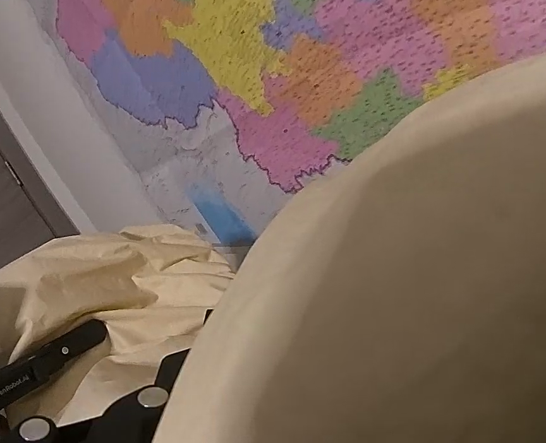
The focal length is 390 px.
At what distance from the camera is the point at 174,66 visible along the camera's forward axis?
379mm

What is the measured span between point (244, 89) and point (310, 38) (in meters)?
0.096

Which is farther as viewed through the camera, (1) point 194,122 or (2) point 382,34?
(1) point 194,122

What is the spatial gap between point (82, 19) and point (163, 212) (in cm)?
35.0

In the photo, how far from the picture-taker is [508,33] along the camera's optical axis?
0.538 feet

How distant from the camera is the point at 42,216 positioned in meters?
1.237

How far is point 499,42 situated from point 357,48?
9.7 centimetres

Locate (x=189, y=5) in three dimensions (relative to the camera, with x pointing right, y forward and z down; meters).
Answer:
(-0.071, 0.306, -0.194)

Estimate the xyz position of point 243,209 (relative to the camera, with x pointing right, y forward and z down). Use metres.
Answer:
(-0.035, 0.472, -0.015)

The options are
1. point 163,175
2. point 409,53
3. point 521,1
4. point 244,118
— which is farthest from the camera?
point 163,175

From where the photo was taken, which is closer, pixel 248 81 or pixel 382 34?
pixel 382 34

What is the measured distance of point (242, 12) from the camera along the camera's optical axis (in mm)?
278

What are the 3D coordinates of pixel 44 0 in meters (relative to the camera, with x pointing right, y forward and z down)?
(-0.348, 0.462, -0.352)

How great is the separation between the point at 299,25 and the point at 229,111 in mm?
134

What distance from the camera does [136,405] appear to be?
75mm

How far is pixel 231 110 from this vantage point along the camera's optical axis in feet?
1.199

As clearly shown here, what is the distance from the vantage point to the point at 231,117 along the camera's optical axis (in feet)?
1.219

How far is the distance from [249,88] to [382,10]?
151 mm

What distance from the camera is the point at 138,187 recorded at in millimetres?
664

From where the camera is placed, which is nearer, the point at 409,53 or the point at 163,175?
the point at 409,53

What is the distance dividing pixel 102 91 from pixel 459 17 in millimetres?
511

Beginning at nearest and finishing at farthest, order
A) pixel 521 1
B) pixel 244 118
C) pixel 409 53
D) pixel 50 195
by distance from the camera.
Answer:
1. pixel 521 1
2. pixel 409 53
3. pixel 244 118
4. pixel 50 195

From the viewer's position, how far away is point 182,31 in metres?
0.336
